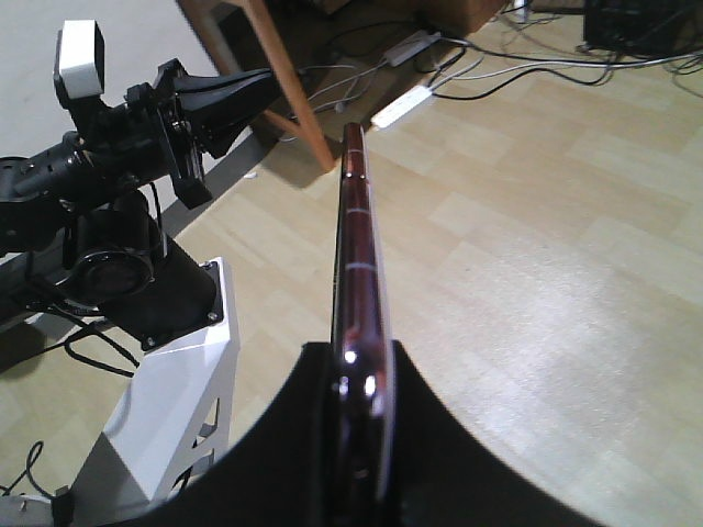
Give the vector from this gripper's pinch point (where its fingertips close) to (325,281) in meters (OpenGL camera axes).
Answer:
(-0.072, -0.069, -1.390)

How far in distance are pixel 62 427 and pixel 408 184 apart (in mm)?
1182

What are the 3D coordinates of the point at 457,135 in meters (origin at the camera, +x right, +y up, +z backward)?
(0.328, 0.344, -1.686)

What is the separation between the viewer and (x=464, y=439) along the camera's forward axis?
0.080m

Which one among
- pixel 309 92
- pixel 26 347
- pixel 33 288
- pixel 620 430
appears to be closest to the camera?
pixel 33 288

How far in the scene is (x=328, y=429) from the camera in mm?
82

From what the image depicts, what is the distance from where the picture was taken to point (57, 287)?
460mm

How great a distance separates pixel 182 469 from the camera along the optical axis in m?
0.510

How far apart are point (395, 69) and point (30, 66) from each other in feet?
3.784

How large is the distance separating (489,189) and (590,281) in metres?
0.387

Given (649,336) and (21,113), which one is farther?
(21,113)

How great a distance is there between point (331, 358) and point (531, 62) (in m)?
1.882

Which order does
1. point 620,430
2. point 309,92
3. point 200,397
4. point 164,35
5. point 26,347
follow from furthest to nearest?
point 309,92
point 26,347
point 164,35
point 620,430
point 200,397

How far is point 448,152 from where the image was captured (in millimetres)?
1658

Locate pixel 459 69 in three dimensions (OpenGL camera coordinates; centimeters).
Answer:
(36.8, 60.3, -185.9)

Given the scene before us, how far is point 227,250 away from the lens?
1.696 metres

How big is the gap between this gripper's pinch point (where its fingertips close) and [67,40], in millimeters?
344

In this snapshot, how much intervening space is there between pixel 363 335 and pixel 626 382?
1213 millimetres

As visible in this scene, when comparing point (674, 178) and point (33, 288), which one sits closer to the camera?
point (33, 288)

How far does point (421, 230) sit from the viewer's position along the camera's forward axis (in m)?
1.521

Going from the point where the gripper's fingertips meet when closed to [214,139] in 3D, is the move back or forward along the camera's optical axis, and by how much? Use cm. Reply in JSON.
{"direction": "forward", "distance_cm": 30.2}

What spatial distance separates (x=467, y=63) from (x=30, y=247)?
169.5 centimetres

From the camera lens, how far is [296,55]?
2202 millimetres

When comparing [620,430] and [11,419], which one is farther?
[11,419]

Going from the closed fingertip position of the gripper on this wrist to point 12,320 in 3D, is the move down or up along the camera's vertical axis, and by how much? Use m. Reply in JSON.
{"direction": "down", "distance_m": 0.036}

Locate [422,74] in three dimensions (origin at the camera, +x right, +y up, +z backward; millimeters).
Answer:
(247, 602, -1902)

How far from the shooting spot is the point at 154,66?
1497mm
